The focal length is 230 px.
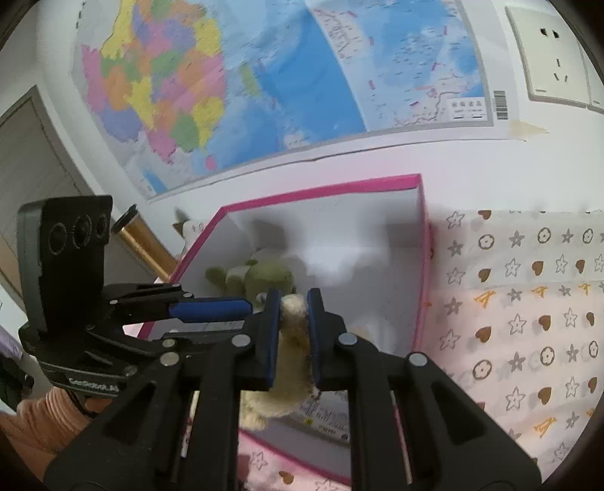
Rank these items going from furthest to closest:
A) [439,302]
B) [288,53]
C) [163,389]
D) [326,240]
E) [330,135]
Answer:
[326,240] > [330,135] > [439,302] > [288,53] > [163,389]

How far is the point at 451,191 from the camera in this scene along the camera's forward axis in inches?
7.98

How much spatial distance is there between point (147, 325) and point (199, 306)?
16.3 cm

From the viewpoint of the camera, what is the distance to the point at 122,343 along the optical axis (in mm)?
87

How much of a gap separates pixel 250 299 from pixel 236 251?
4.73 inches

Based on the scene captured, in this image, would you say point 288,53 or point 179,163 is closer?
point 288,53

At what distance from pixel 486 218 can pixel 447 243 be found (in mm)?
57

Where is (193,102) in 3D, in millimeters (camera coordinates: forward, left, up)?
(278, 146, 199)

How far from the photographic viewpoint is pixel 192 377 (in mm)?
61

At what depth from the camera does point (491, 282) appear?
180 millimetres

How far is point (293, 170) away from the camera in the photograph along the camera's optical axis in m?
0.301

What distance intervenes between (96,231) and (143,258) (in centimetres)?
41.2

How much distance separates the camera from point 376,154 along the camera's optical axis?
226 millimetres

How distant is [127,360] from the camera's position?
0.087 meters

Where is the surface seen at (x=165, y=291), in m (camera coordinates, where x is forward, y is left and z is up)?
(0.161, 0.100, -0.042)

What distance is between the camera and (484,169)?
165 millimetres

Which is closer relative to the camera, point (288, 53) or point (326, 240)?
point (288, 53)
